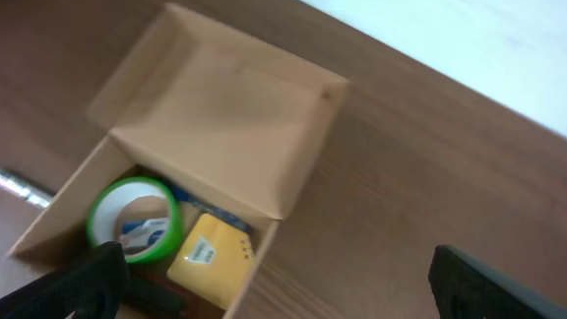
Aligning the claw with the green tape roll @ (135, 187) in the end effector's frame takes 16 centimetres left and 12 centimetres down.
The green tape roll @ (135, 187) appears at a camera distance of 35 centimetres.
